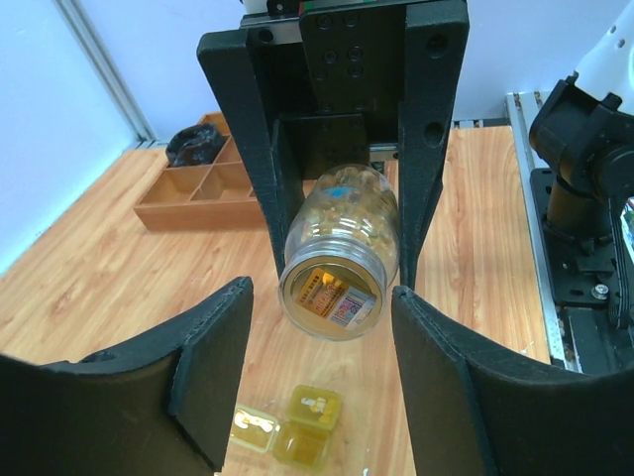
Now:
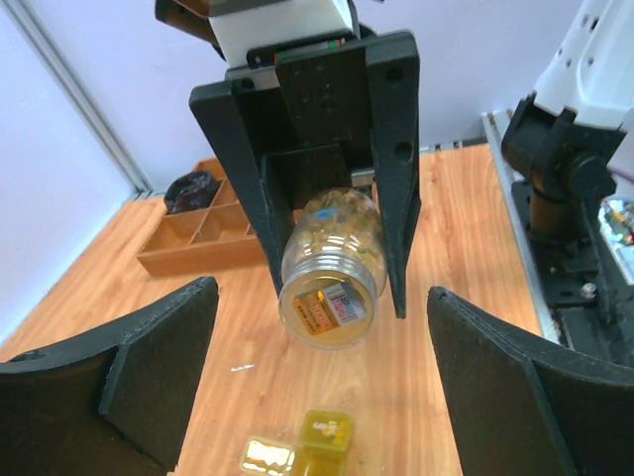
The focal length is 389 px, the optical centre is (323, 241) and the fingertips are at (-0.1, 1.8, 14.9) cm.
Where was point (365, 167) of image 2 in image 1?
[385, 141]
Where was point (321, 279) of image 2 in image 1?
[328, 265]
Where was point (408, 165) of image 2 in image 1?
[437, 149]
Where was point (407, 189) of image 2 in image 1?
[432, 176]
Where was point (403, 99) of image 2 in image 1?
[443, 73]
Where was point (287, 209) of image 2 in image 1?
[297, 179]
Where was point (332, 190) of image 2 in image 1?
[348, 166]
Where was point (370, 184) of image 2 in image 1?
[388, 161]
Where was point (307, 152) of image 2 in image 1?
[325, 119]
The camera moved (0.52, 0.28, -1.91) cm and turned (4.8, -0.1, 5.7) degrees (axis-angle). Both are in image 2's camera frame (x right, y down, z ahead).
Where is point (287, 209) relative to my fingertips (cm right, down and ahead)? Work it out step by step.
Match in image 1: (297, 179)
Lens distortion: small
Corrected for the turn = (297, 179) rotated by (-4.8, 0.1, -5.7) degrees = (294, 215)
Parallax in x = 294 - 287 = 7 px, too small to triangulate
Estimated depth ≈ 22.0 cm
Right of the camera = (x - centre x) × depth / focal length = (287 - 323) × 22.0 / 389 = -2.0 cm
Down from the camera = (y - centre y) × depth / focal length = (209 - 241) × 22.0 / 389 = -1.8 cm
From the fingertips = (right, down, depth) - fingertips = (-2.0, -1.8, 22.0) - (-0.1, 1.8, 14.9) = (-1.9, -3.6, 7.1) cm
Between the fingers? no
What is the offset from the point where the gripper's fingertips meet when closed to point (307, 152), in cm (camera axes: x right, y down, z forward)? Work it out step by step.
Match in image 1: (325, 119)
Lens distortion: small
Corrected for the turn = (325, 119) rotated by (-4.8, 0.1, -5.7) degrees = (315, 154)
Parallax in x = 315 - 307 = 8 px, too small to triangulate
Estimated depth ≈ 20.4 cm
Right of the camera = (x - centre x) × depth / focal length = (307 - 323) × 20.4 / 389 = -0.8 cm
Down from the camera = (y - centre y) × depth / focal length = (152 - 241) × 20.4 / 389 = -4.7 cm
From the fingertips = (right, down, depth) - fingertips = (-0.8, -4.7, 20.4) - (-0.1, 1.8, 14.9) = (-0.7, -6.5, 5.5) cm
Between the fingers? no
